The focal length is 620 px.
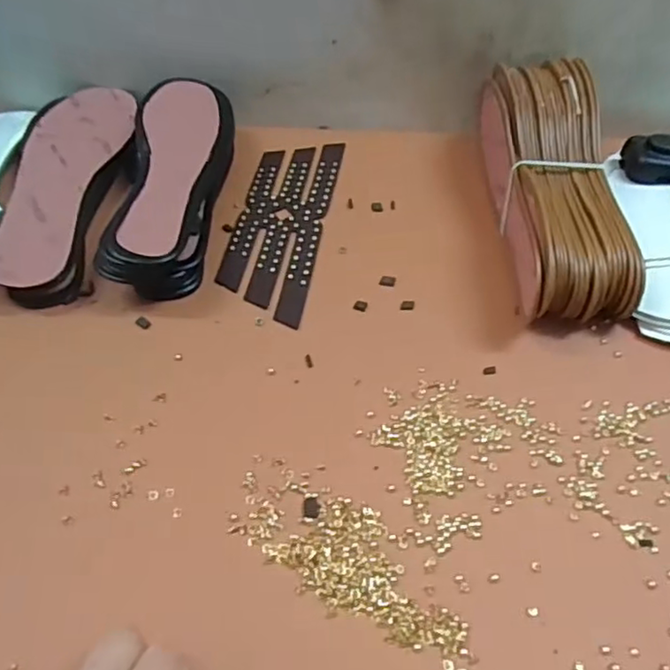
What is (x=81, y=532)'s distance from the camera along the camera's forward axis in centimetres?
33.3

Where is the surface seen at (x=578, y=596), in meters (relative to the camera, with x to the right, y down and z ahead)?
(0.128, 0.138, 0.327)

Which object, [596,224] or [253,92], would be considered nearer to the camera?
[596,224]

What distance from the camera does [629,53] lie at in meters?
0.546

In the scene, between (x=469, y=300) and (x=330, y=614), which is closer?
(x=330, y=614)

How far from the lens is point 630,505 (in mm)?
360

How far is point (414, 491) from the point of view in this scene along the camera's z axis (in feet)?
1.181

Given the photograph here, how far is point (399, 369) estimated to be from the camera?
41.6 centimetres

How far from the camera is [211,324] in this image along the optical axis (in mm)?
430

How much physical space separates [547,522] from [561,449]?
5.0 centimetres

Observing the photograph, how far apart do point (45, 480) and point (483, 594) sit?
9.78 inches

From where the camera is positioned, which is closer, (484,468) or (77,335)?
(484,468)

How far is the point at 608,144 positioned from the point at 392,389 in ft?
1.176

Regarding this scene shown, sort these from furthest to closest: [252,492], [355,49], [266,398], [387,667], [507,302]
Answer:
1. [355,49]
2. [507,302]
3. [266,398]
4. [252,492]
5. [387,667]

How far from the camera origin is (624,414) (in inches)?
15.68

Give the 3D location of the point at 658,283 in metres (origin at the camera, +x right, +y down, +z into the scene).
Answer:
(0.237, -0.038, 0.454)

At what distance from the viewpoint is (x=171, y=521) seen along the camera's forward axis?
342 millimetres

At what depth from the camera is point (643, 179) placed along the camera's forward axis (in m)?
0.531

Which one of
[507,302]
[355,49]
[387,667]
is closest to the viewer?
[387,667]

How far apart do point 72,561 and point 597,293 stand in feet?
1.174

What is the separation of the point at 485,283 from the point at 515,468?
0.505 ft

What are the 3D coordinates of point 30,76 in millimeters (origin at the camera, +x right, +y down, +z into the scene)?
(-274, -232, 557)

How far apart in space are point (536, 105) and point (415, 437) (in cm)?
28.8
